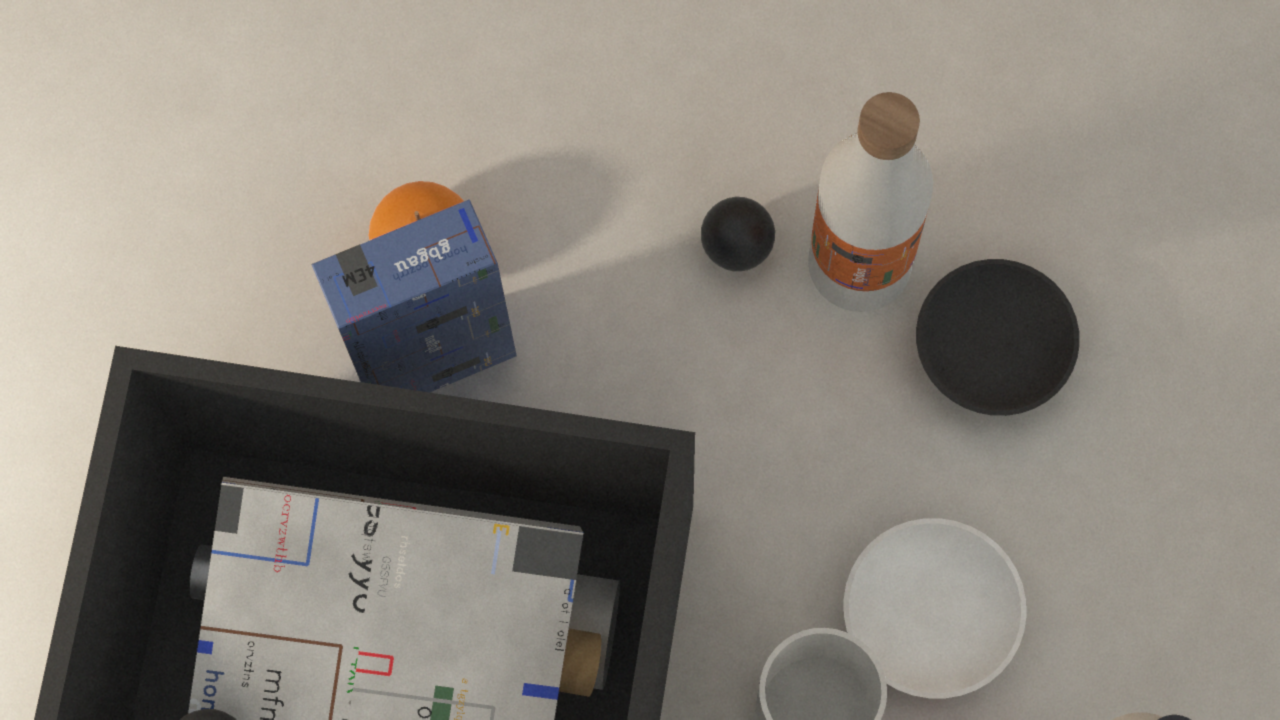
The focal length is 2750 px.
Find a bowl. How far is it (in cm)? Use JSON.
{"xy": [997, 337], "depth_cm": 157.6}
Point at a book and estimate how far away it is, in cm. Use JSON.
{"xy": [381, 609], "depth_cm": 140.4}
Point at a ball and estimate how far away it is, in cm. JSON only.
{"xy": [738, 234], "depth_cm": 155.5}
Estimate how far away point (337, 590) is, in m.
1.400
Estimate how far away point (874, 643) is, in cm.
152.4
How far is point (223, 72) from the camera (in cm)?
163.1
